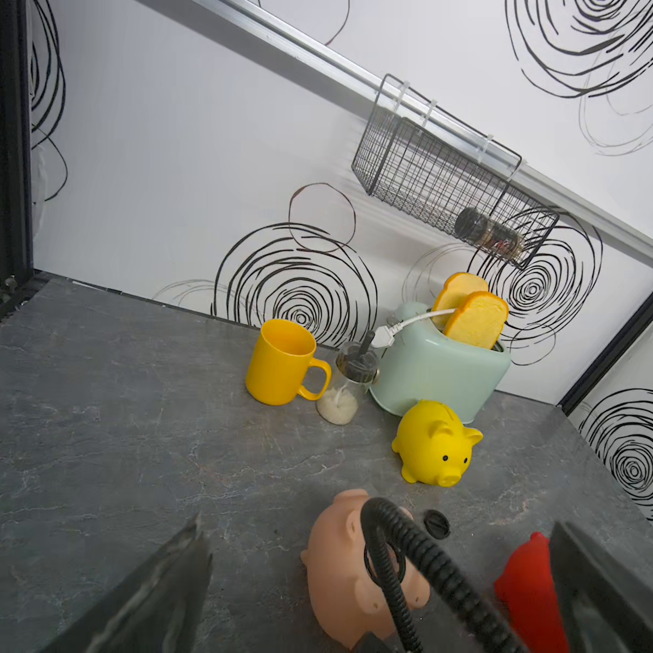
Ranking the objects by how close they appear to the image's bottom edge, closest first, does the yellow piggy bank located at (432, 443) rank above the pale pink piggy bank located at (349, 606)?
No.
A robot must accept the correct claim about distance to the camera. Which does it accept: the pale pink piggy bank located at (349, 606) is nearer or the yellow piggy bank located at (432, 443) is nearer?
The pale pink piggy bank is nearer.
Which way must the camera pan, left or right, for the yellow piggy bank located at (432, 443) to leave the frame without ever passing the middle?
Left.
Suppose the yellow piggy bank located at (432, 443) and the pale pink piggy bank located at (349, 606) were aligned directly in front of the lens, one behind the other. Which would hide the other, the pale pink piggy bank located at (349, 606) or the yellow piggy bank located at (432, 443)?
The pale pink piggy bank.
